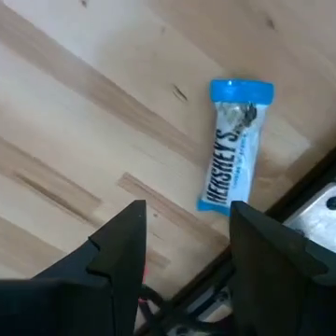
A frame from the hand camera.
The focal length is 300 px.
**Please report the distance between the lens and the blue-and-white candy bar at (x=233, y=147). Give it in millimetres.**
174 mm

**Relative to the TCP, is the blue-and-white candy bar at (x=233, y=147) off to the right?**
Yes

